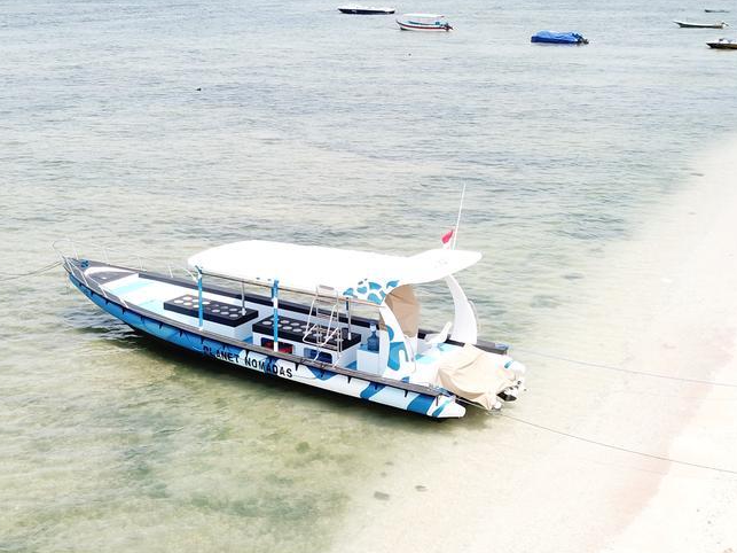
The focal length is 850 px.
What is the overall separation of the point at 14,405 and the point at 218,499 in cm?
672

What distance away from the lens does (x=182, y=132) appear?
53.3m

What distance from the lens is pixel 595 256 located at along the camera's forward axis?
31191 millimetres

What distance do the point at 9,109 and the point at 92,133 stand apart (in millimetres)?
10915

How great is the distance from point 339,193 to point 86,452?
23.2 m

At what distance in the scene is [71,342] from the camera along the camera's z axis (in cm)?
2389

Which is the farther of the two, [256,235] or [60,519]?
[256,235]

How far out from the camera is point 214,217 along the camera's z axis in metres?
35.5

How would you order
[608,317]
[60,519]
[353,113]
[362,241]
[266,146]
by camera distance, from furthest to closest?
[353,113], [266,146], [362,241], [608,317], [60,519]

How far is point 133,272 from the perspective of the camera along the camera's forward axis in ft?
84.2

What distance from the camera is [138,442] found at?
18.8m

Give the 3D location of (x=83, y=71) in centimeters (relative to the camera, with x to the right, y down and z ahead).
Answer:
(-2672, -1906, 7984)

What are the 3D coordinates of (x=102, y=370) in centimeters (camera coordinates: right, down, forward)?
(-714, 250, 2233)

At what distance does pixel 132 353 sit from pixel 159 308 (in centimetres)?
154

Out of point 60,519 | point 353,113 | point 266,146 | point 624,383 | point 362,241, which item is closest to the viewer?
point 60,519

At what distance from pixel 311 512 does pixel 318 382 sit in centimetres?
447

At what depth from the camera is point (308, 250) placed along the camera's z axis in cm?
2196

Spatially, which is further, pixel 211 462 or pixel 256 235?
pixel 256 235

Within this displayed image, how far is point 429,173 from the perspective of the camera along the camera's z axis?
4370 centimetres

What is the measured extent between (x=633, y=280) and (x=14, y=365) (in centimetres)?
1947

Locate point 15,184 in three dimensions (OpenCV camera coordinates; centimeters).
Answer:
(-1703, -445, 4059)

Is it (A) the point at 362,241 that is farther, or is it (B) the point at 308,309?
(A) the point at 362,241

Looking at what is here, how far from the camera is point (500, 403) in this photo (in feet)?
64.1
